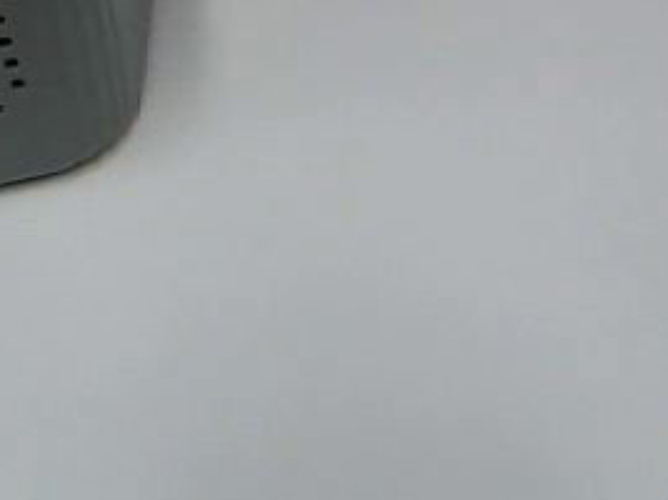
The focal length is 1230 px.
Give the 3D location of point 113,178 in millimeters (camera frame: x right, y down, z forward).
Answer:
(-85, -27, 472)

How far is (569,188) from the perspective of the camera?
1.509 feet

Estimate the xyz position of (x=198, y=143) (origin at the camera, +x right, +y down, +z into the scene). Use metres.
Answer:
(-0.053, -0.042, 0.481)

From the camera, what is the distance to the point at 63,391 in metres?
0.416

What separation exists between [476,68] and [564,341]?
132 millimetres

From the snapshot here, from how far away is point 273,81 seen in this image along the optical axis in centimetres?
50.0

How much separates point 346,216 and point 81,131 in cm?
10.4

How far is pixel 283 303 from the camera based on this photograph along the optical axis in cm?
43.4

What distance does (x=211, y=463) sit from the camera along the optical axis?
398 millimetres

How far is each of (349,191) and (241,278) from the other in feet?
0.181

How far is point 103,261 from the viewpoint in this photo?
44.8cm

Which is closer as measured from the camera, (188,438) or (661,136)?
(188,438)

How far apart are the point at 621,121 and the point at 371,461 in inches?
6.86

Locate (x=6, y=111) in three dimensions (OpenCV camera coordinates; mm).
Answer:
(-116, -49, 431)

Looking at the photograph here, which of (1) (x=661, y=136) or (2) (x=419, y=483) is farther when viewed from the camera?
(1) (x=661, y=136)

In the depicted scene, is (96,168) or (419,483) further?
(96,168)

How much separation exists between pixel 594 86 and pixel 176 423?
0.702 ft

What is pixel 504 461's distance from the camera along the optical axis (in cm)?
39.5

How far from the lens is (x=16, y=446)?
404 millimetres

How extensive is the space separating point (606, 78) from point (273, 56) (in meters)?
0.135

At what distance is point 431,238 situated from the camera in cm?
44.9
